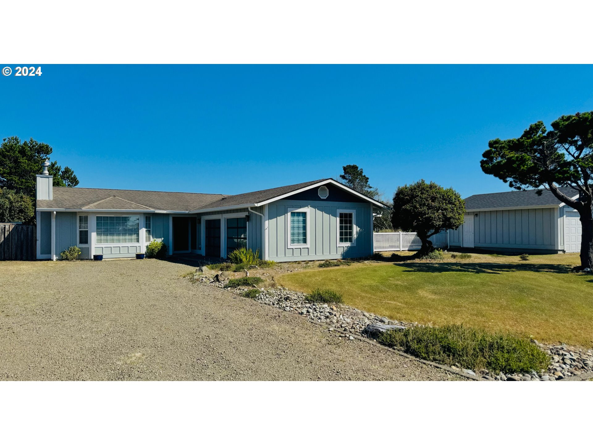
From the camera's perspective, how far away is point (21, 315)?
7.10 metres

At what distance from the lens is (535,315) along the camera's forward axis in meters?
7.26

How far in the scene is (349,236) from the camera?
1706cm

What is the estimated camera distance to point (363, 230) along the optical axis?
1741 cm

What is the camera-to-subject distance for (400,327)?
5953 millimetres

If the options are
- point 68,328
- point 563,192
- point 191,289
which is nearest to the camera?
point 68,328

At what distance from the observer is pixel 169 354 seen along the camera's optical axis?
16.2ft

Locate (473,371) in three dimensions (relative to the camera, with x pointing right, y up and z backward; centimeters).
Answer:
(221, -186, -455)

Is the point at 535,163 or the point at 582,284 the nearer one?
the point at 582,284

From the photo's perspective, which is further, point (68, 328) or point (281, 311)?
point (281, 311)

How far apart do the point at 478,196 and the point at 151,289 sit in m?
24.4

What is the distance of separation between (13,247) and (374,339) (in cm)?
1900

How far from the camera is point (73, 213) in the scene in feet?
57.5

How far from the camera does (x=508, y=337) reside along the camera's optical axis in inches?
217

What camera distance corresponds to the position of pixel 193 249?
20.8 meters

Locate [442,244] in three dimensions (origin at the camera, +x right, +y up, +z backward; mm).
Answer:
(9929, -1520, -24703)

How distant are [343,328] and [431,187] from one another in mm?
12208

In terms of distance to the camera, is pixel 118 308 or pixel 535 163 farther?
pixel 535 163

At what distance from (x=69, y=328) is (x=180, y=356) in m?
2.73

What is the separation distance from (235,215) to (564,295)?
12.3m

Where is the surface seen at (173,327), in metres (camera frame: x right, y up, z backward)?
(-2.12, -1.80, -6.25)

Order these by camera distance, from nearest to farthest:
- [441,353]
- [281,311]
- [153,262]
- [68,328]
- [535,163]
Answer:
[441,353]
[68,328]
[281,311]
[535,163]
[153,262]

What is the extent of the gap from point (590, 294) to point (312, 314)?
745 centimetres
